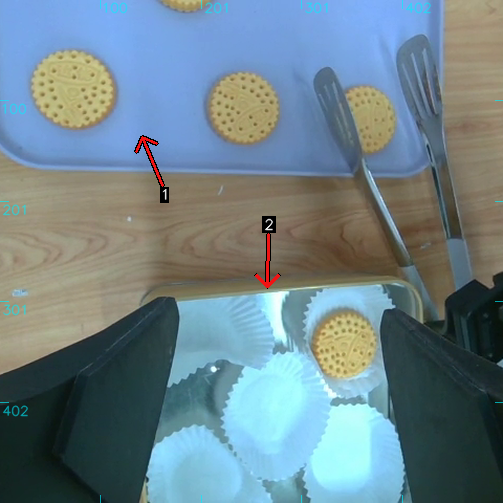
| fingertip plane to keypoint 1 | 17 centimetres. |
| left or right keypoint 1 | Left. |
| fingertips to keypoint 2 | 13 centimetres. |
